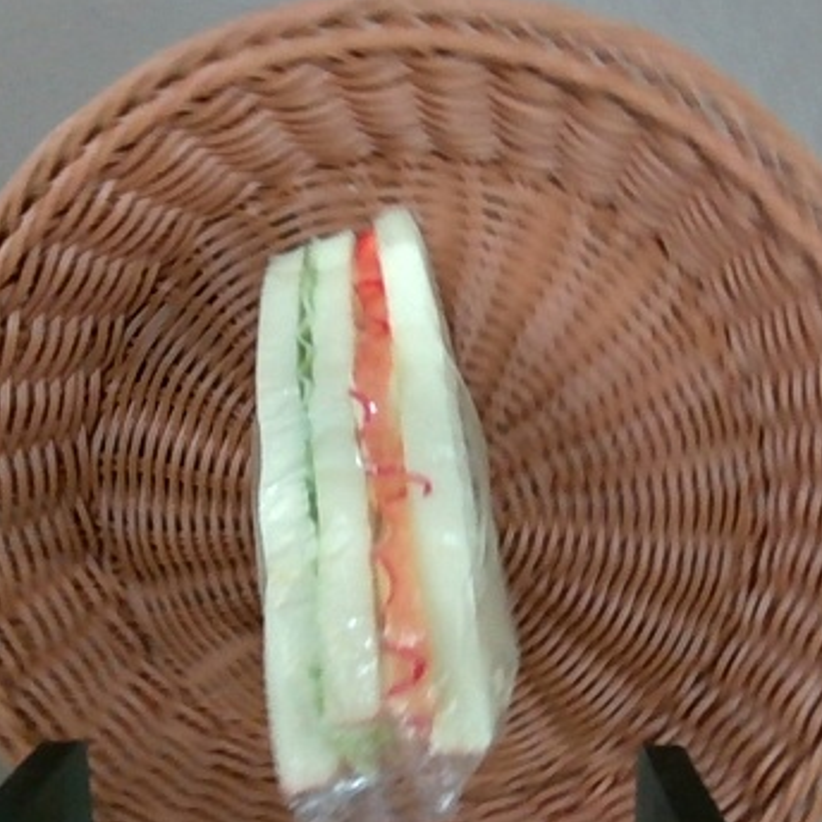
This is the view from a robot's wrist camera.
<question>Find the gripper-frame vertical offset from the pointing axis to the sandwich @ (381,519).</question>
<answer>Up by 1.2 in</answer>
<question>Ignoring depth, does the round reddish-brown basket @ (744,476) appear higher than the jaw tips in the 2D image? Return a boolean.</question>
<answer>True</answer>
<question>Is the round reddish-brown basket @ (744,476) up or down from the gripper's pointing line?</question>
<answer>Up</answer>
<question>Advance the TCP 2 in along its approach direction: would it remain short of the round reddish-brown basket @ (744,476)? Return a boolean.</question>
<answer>True</answer>
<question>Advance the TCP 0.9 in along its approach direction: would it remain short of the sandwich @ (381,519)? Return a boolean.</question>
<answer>True</answer>
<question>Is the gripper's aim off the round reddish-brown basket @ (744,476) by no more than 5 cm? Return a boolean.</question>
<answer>False</answer>
